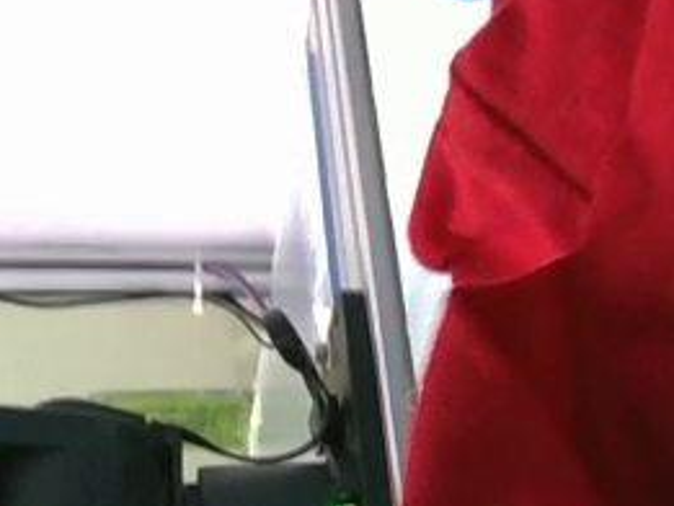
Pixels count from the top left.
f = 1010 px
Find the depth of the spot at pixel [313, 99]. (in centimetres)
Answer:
Around 53.0 cm.
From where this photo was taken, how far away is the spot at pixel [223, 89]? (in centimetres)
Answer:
Around 62.5 cm.
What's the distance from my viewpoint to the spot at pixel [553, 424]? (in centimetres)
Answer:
Around 14.9 cm.
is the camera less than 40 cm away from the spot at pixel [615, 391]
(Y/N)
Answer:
Y.
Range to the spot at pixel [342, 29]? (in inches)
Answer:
Around 18.8 in.
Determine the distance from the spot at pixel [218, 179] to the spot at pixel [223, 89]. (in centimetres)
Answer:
Around 7.9 cm.
